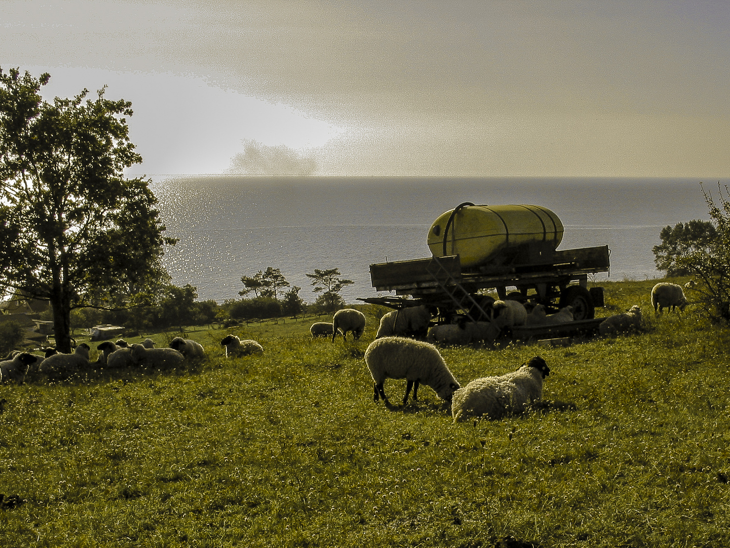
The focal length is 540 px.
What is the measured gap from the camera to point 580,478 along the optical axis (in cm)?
715

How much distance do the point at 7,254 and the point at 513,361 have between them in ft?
61.0

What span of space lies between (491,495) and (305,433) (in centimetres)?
431

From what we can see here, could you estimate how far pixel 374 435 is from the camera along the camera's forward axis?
9742 mm

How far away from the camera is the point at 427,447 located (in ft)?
29.0

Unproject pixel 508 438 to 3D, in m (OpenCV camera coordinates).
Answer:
(2.35, 2.68, 8.80)

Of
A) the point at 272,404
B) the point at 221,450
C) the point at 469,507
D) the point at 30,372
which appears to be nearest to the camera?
the point at 469,507

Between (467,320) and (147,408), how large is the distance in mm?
11929

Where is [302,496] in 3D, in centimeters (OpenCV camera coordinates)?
(-86, 308, 744)

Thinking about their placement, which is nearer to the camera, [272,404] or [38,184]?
[272,404]

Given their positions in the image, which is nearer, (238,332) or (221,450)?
(221,450)

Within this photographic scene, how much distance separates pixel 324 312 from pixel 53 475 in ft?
233

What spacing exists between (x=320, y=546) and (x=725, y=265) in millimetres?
17524

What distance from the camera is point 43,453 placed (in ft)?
33.1

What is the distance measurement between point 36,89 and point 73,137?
2497 millimetres

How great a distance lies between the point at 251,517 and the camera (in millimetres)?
6961

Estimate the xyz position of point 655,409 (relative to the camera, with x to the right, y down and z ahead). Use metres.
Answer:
(5.38, 2.51, 9.96)

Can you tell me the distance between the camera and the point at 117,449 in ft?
32.6

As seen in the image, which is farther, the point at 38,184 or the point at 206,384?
the point at 38,184

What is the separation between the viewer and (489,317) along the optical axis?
20.2 m

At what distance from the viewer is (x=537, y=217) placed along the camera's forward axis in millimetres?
22562

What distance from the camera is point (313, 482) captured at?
789cm

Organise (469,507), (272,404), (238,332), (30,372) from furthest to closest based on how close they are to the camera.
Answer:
(238,332) → (30,372) → (272,404) → (469,507)
